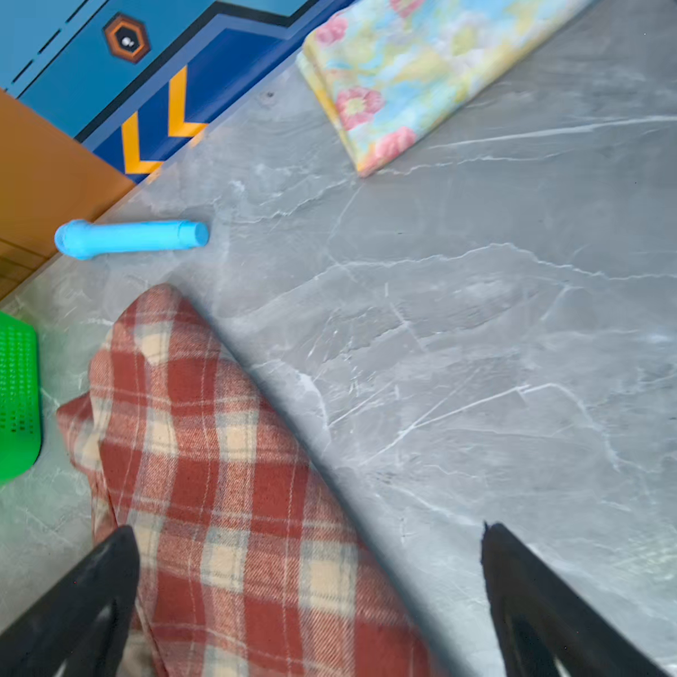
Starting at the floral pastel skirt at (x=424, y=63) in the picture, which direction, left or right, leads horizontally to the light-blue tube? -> Left.
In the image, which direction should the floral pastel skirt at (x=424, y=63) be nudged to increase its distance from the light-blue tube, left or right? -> Right.
